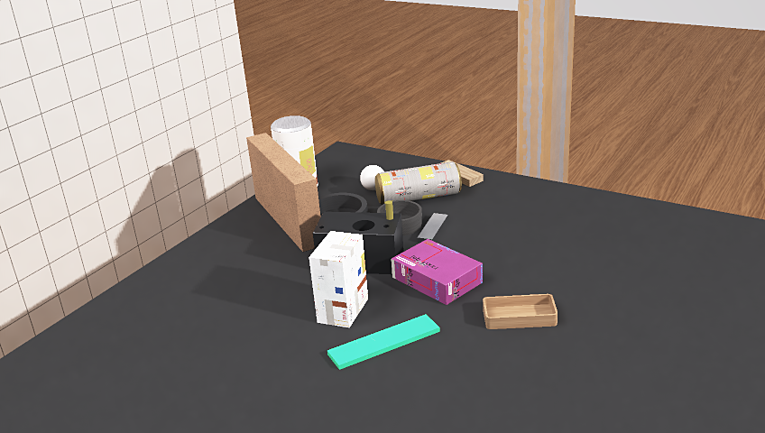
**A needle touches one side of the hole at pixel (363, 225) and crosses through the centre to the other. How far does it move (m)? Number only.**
0.03

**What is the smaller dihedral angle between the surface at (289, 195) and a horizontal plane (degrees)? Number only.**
90

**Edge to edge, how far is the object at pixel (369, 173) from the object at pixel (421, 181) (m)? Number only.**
0.01

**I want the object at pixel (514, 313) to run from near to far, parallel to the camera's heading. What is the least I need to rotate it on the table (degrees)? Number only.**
88

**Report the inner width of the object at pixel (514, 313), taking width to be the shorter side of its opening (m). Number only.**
0.04

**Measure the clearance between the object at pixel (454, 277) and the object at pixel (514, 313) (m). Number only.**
0.04

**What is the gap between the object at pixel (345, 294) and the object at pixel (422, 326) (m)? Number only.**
0.03

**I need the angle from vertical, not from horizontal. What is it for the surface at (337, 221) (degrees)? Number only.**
90

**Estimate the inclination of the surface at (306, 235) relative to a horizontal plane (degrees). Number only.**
89

